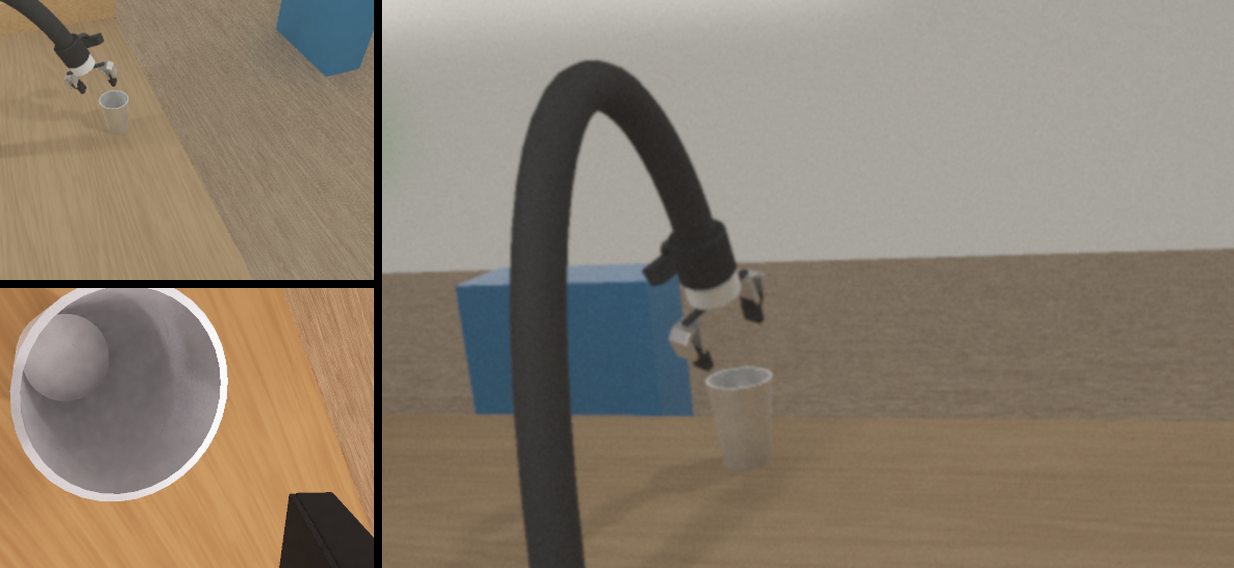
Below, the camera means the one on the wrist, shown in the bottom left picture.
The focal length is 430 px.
The depth at the surface at (232, 367) is 12 inches.
The cup at (117, 388) sits 9 inches from the camera.
Out of the surface at (278, 295) and the surface at (3, 539), closest to the camera is the surface at (3, 539).
The z-distance from the camera to the surface at (185, 380) is 7 inches.
The surface at (108, 540) sits 11 inches from the camera.
distance from the surface at (209, 510) to the cup at (117, 388) is roughly 5 inches
From where the picture was taken, the surface at (209, 510) is about 13 inches away.
